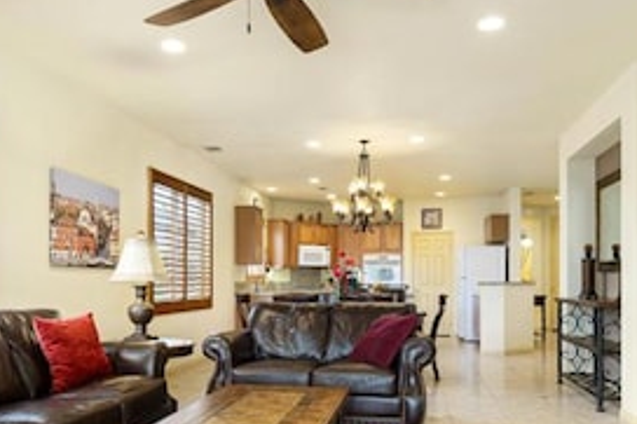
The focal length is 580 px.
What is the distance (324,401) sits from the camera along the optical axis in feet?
9.61

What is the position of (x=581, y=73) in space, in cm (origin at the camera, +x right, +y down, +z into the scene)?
(206, -104, 461)

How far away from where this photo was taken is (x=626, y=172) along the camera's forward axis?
181 inches

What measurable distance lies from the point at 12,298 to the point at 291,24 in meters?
2.86

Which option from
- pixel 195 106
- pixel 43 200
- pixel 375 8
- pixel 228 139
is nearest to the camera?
pixel 375 8

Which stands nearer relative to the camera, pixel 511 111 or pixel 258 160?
pixel 511 111

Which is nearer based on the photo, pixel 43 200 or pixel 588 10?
pixel 588 10

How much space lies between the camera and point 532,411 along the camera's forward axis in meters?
4.70

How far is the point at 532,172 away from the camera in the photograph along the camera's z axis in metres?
8.49

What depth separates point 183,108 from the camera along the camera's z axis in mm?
5597

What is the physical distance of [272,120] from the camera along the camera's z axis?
235 inches

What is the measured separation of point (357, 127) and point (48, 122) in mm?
2957

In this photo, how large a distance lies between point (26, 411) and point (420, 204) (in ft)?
30.6

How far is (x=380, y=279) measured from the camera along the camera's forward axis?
444 inches

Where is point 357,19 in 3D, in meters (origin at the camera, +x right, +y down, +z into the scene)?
(0.24, -1.15, 3.69)

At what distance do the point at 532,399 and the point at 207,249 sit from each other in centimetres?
458

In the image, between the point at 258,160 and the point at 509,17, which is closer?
the point at 509,17

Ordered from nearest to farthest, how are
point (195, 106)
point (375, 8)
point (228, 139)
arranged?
point (375, 8)
point (195, 106)
point (228, 139)

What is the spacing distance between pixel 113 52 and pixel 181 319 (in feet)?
11.5

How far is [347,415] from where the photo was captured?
4017 mm

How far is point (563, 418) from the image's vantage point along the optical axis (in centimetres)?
447

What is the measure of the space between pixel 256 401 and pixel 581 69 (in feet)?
11.4

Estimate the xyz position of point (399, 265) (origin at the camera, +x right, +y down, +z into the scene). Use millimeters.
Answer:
(1599, 1110, 11227)
